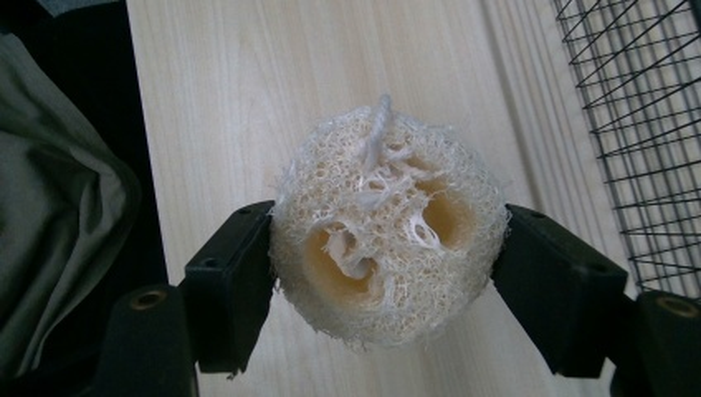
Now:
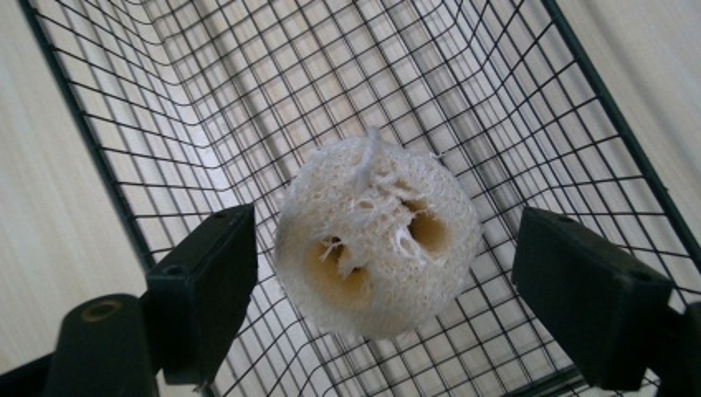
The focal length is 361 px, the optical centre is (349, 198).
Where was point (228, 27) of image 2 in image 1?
out of view
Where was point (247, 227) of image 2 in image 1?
on the gripper
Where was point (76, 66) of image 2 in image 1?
out of view
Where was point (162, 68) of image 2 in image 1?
out of view
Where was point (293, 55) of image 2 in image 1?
out of view
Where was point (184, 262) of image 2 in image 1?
on the gripper
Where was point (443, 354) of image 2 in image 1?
out of view
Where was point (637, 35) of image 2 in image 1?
out of view
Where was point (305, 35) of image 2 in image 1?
out of view
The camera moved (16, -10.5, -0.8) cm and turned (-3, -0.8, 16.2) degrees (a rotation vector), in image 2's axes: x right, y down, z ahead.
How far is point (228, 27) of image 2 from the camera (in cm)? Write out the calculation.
In image 1: out of view, so can't triangulate
Depth ≈ 19.6 cm
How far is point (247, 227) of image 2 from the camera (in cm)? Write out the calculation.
In image 1: it moves with the camera, so can't triangulate
Depth ≈ 9.2 cm
